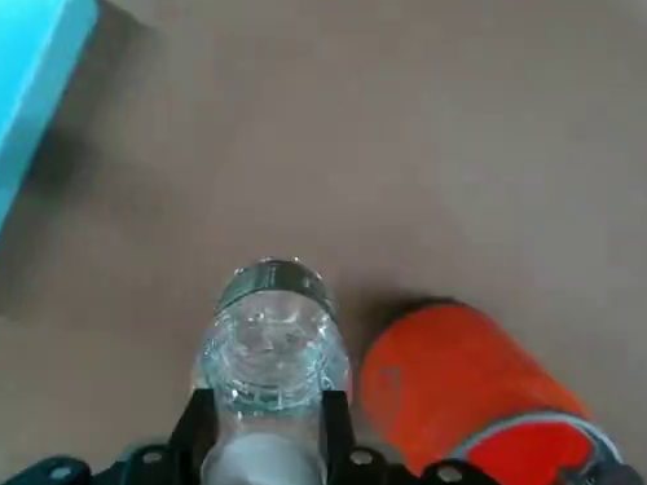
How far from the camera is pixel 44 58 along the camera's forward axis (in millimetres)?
387

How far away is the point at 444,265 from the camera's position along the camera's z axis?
22.12 inches

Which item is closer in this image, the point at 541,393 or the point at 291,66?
the point at 541,393

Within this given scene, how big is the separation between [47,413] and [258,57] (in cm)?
44.7

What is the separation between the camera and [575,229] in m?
0.573

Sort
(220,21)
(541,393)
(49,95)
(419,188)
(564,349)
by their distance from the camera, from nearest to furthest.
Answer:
(541,393) < (49,95) < (220,21) < (419,188) < (564,349)

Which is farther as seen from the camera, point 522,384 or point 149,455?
point 522,384

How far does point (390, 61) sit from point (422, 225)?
17.1cm

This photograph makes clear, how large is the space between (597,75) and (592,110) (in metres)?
0.035

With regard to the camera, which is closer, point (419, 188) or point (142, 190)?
point (142, 190)

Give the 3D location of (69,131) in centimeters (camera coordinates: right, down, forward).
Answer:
(-24.3, -10.6, 46.7)

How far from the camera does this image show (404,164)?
52.5cm

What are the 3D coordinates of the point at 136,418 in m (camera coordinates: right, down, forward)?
(-0.214, 0.202, 0.558)

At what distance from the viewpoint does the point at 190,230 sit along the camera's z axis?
0.511 m

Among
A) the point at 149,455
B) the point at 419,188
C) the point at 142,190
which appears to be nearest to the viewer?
the point at 149,455

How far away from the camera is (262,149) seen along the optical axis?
500 millimetres

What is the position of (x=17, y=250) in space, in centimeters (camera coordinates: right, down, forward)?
(-30.9, 0.8, 48.9)

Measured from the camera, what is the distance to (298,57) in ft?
1.582

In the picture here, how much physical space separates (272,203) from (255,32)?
0.164 metres

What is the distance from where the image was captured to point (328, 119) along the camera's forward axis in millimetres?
502

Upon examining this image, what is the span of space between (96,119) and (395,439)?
412 mm

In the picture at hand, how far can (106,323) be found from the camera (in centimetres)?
52.3

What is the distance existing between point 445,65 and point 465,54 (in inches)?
0.84
